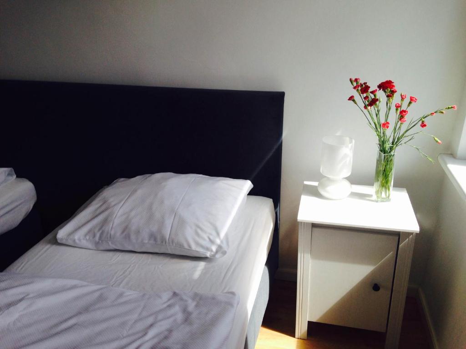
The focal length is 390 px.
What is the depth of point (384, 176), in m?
1.538
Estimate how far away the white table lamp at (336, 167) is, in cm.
156.4
